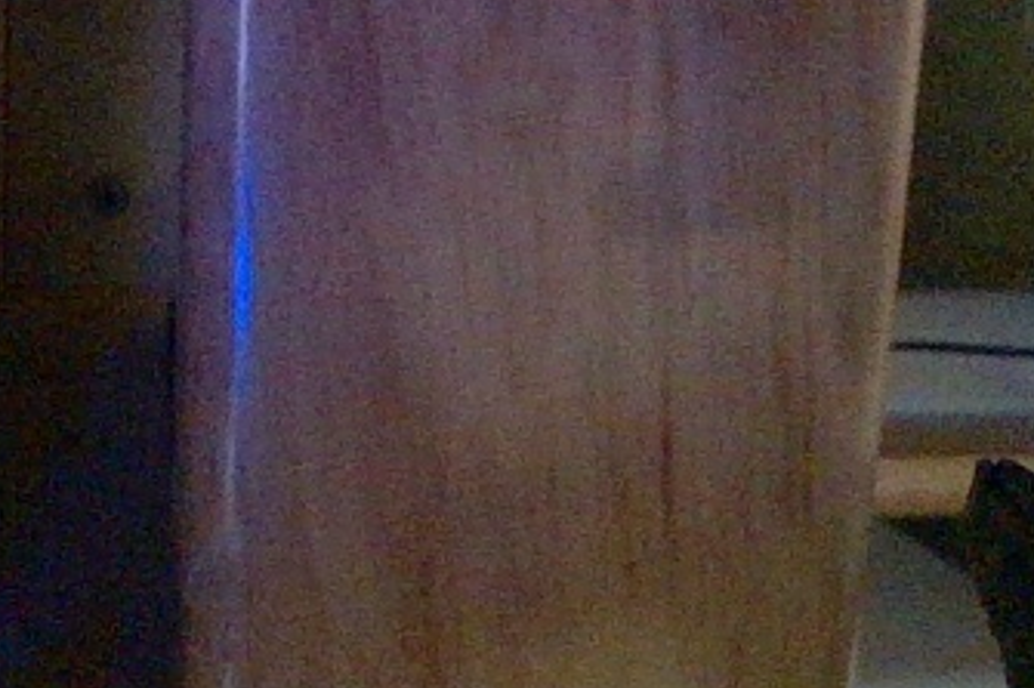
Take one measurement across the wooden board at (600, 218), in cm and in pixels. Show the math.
Real size ≈ 4.8 cm
Opposite edges: (190, 205), (900, 229)
Size in pixels = √((900 - 190)² + (229 - 205)²) = 710 px
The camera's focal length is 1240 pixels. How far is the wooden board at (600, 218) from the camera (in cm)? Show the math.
Depth = focal length · real size / size in pixels = 1240 · 4.8 / 710 = 8.4 cm
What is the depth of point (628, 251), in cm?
8.2
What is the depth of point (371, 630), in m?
0.083
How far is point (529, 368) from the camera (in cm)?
8.2
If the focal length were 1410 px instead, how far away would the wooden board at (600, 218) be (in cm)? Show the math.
Depth = focal length · real size / size in pixels = 1410 · 4.8 / 710 = 9.5 cm
